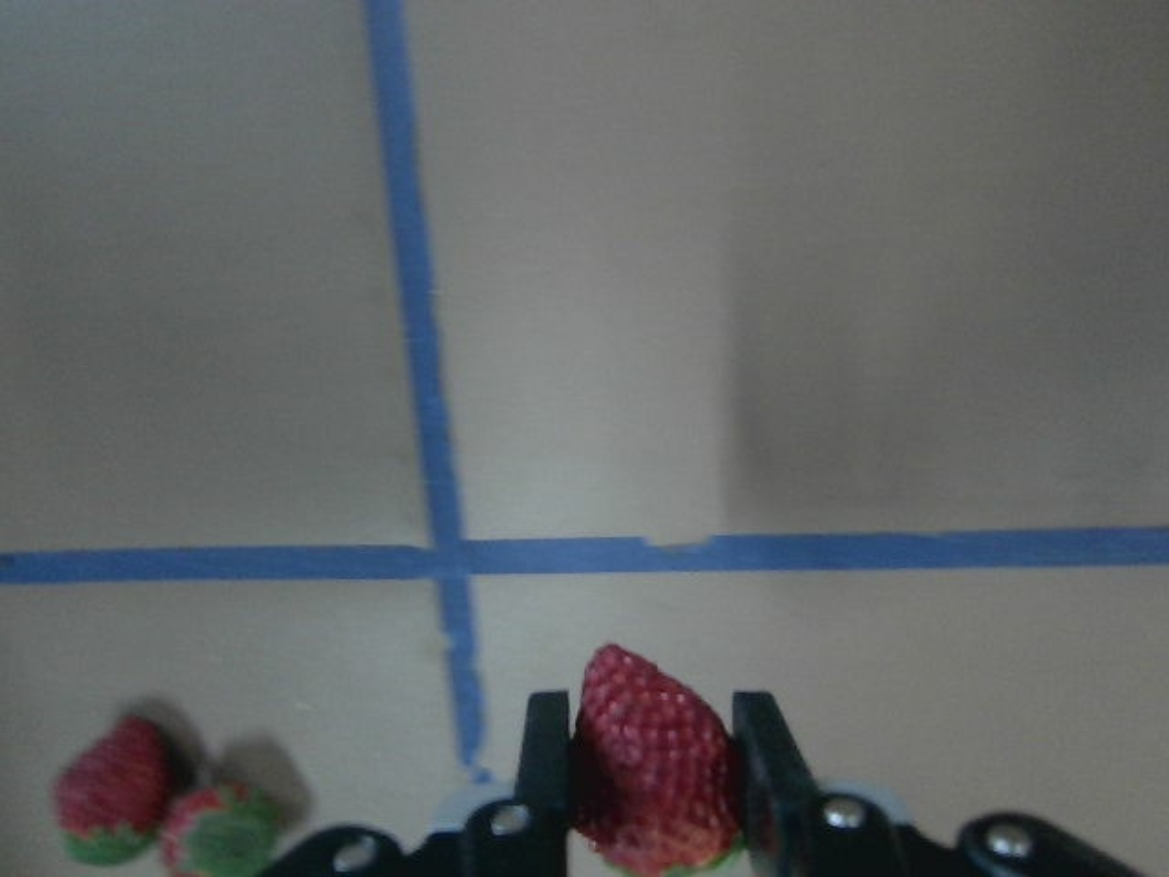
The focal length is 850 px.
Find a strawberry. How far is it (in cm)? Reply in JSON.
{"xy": [112, 795], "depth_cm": 23.7}
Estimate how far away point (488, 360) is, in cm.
22.1
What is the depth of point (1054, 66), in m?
0.189
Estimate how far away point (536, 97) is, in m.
0.206
